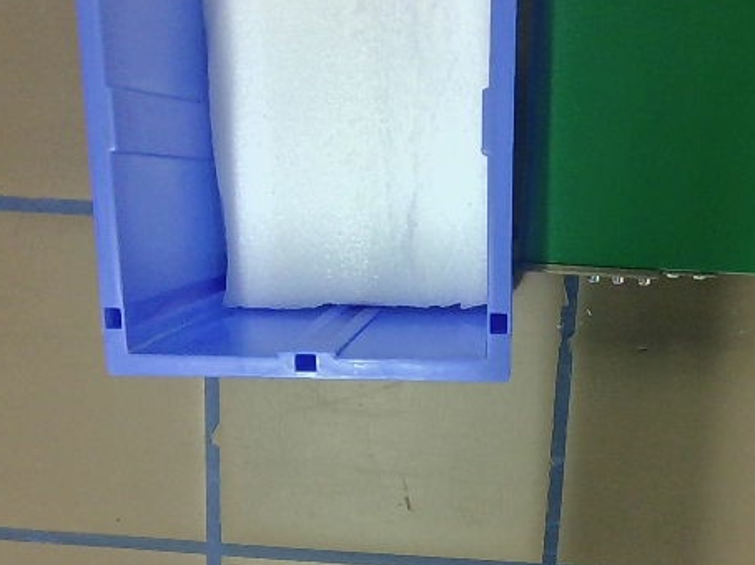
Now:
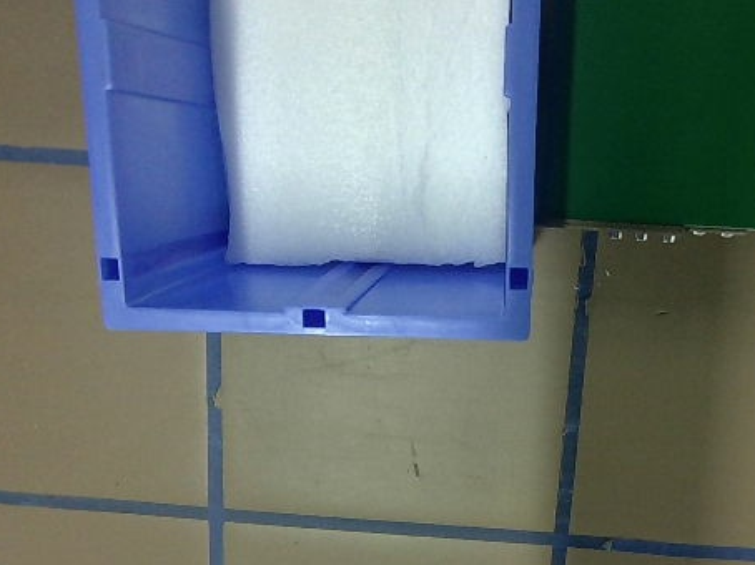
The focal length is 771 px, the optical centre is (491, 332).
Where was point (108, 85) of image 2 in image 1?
[113, 147]
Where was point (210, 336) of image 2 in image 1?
[208, 380]
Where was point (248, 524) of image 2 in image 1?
[245, 557]
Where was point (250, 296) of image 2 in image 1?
[246, 340]
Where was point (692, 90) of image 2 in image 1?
[663, 142]
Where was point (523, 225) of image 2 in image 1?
[501, 271]
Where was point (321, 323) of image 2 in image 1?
[313, 367]
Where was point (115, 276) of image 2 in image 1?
[118, 325]
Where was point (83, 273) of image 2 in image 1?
[86, 319]
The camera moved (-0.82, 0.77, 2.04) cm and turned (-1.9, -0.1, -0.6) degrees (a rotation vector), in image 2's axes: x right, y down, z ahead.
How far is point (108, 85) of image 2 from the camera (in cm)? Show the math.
In image 1: (113, 147)
Lens distortion: small
Corrected for the turn = (113, 147) rotated by (1.9, 0.1, 0.6) degrees = (114, 116)
Parallax in y = 116 − 85 = 31 px
Pixels from centre = 116 − 332 = -216 px
Depth = (focal length × move down − pixels from centre × move ahead) / parallax = (771 × 0.77 − (-216) × 2.04) / 31 = (593.67 − (-440.64)) / 31 = 1034.31 / 31 = 33.4 cm
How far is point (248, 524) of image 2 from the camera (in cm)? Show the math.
In image 1: (245, 557)
Lens distortion: small
Corrected for the turn = (245, 557) rotated by (1.9, 0.1, 0.6) degrees = (246, 527)
Parallax in y = 527 − 524 = 3 px, too small to triangulate
Depth ≈ 53.9 cm
